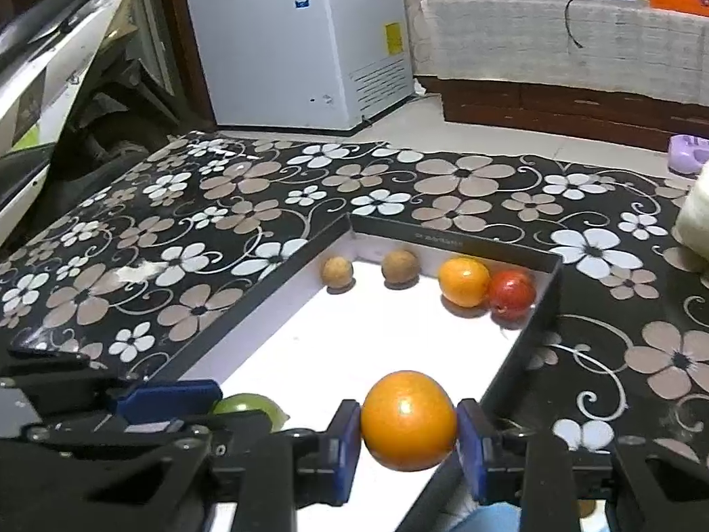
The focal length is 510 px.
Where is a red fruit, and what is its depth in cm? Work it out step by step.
Pixel: (512, 295)
Endpoints: (511, 270), (511, 321)
Apparent span = 321 - 270 = 51 px
Physical span ≈ 3.3 cm
Distance from the camera = focal length × physical span / apparent span = 510 × 3.3 / 51 = 33.0 cm
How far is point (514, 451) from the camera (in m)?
0.099
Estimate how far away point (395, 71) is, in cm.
208.6
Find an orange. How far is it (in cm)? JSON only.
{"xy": [406, 414], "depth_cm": 13.0}
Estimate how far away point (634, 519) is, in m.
0.065
